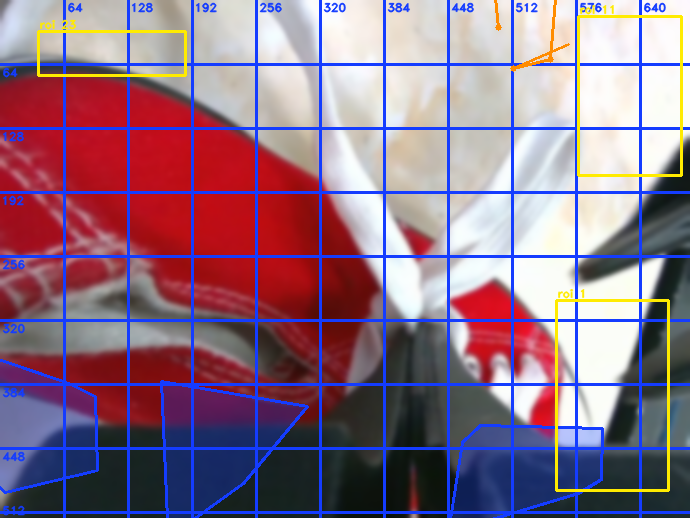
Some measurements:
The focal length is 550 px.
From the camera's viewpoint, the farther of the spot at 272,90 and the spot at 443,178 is the spot at 443,178.
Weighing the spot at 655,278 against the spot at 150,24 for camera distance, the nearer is the spot at 150,24.
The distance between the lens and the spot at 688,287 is 42cm.
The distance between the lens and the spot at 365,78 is 18cm.
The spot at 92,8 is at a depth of 13cm.
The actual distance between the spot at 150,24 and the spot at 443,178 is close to 12cm.
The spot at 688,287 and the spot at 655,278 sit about 7cm from each other.
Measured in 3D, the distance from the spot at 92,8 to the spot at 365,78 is 8cm.
